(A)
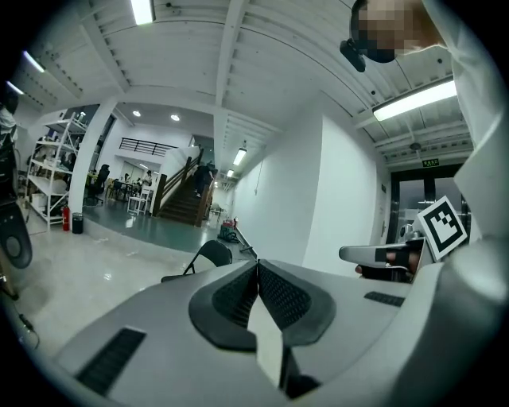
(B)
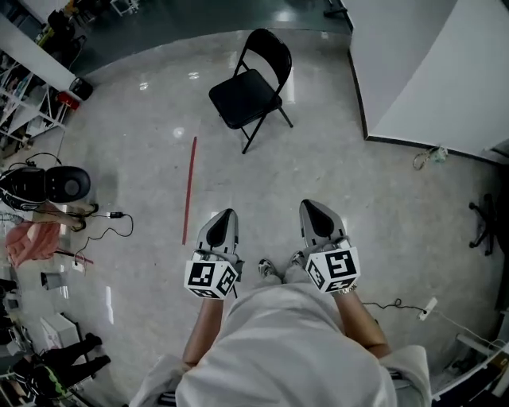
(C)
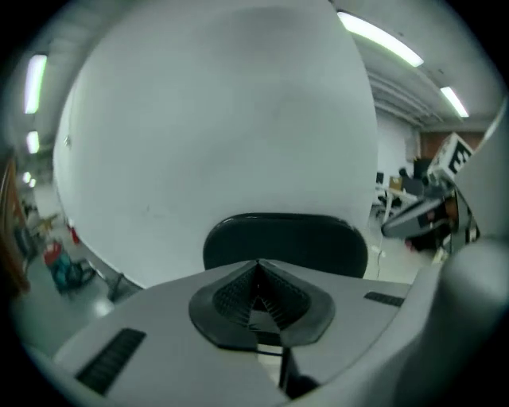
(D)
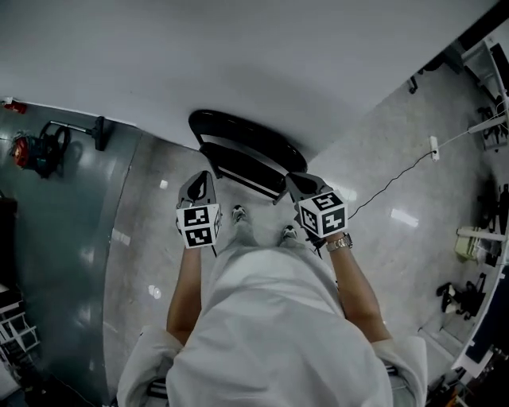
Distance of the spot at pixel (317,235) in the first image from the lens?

1.05 metres.

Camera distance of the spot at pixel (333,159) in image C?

0.21 metres.

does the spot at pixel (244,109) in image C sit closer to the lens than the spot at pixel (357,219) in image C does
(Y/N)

Y.

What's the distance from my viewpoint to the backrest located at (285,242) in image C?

0.25 metres.

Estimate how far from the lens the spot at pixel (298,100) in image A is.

1.42 metres.

